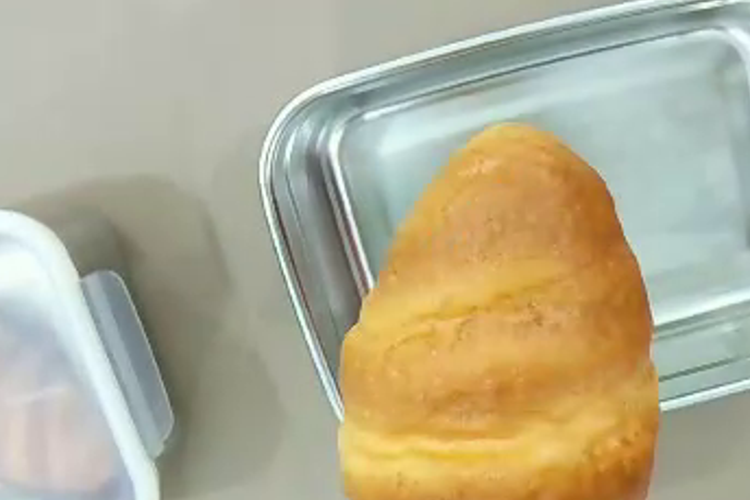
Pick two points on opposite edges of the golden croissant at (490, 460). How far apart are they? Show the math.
Actual size: about 4.4 cm
Opposite edges: (339, 437), (647, 484)
Apparent size = sqrt((647 - 339)^2 + (484 - 437)^2) = 312 px
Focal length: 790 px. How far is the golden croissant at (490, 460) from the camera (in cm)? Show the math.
Depth = focal length * actual size / apparent size = 790 * 4.4 / 312 = 11.1 cm
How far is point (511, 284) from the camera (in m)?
0.102
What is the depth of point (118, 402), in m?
0.242
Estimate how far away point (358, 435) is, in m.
0.109
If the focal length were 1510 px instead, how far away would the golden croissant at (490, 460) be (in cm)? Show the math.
Depth = focal length * actual size / apparent size = 1510 * 4.4 / 312 = 21.3 cm
